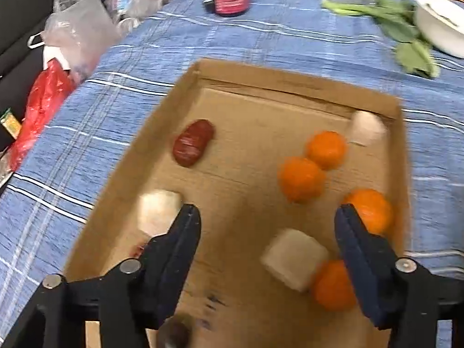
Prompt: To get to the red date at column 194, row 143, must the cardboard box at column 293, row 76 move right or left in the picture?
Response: left

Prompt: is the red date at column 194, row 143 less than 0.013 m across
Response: No

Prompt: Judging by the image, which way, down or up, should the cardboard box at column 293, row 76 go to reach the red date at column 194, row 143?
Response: down

